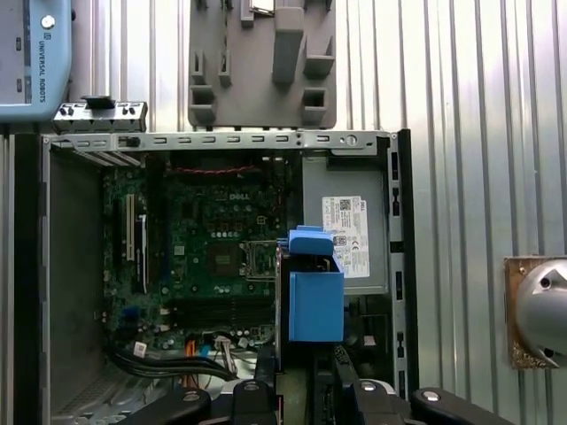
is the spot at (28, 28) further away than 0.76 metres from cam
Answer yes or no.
No.
